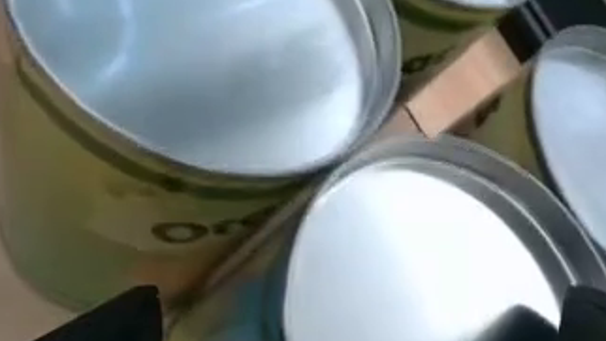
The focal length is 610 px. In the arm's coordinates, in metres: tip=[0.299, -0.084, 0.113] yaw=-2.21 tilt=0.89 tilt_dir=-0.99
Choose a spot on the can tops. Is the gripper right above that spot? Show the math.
Can tops: at (441, 313)
Spot straight below the gripper: (373, 307)
Error right in the picture ~ 0.004 m
Error up in the picture ~ -0.004 m
Picture right, in the arm's axes = (cos(yaw), sin(yaw)) = (cos(-2.21), sin(-2.21)) = (-0.597, -0.803)
Picture up, in the arm's axes = (-sin(yaw), cos(yaw)) = (0.803, -0.597)
Move = error right * picture right + error up * picture up = 0.004 * (-0.597, -0.803) + (-0.004) * (0.803, -0.597) = (-0.006, -0.001) m
Goal = tip + move = (0.299, -0.084) + (-0.006, -0.001) = (0.293, -0.085) m
Distance to move = sqrt((-0.006)**2 + (-0.001)**2) = 0.006 m
Lined up (within 0.02 m)? 0.006 < 0.02, so yes
